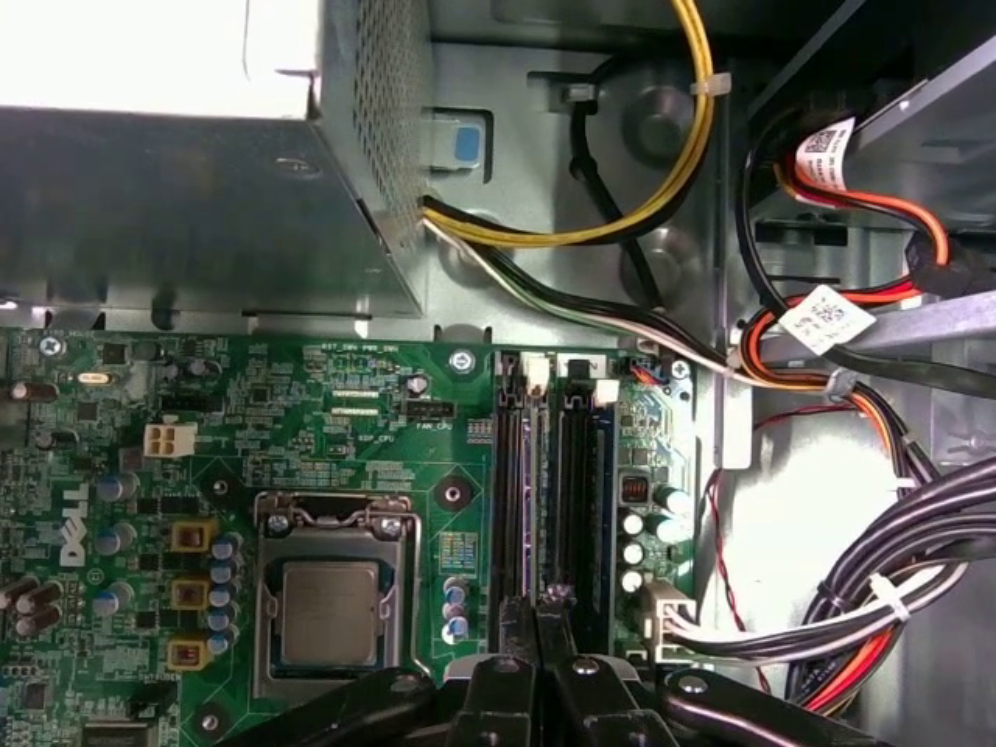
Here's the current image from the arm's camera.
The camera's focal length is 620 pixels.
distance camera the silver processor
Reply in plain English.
The camera is 19.4 cm from the silver processor.

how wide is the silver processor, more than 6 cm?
nope

